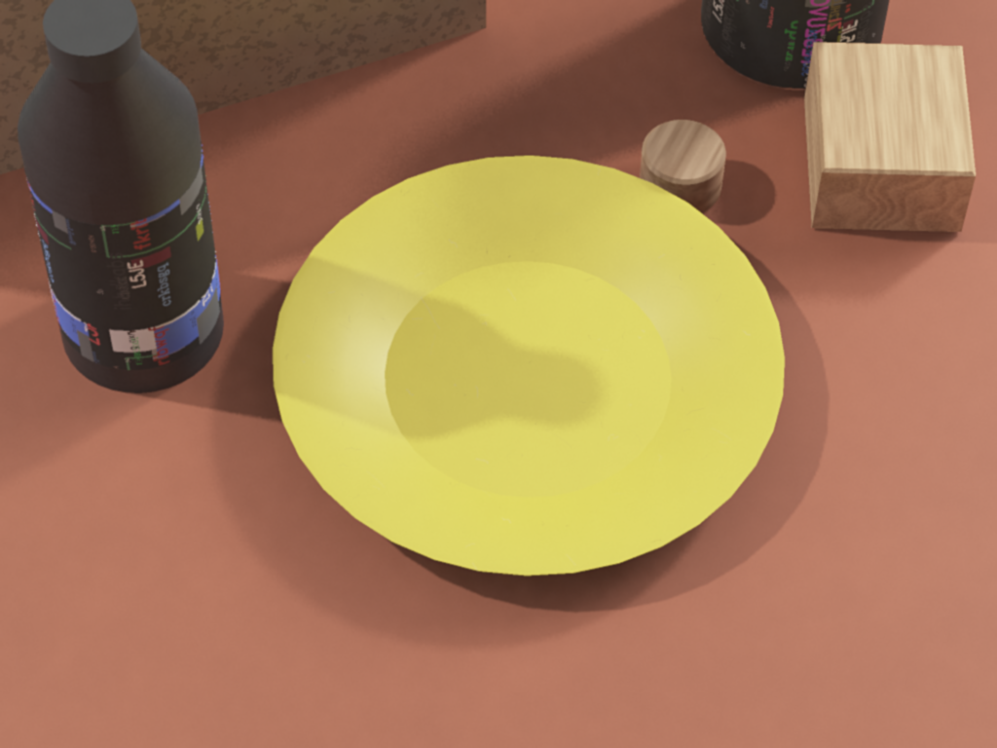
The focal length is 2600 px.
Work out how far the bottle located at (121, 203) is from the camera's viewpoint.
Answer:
0.860 meters
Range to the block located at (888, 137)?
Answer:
0.977 meters
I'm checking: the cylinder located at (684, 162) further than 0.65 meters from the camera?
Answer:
Yes
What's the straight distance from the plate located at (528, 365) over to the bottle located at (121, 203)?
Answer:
0.174 meters
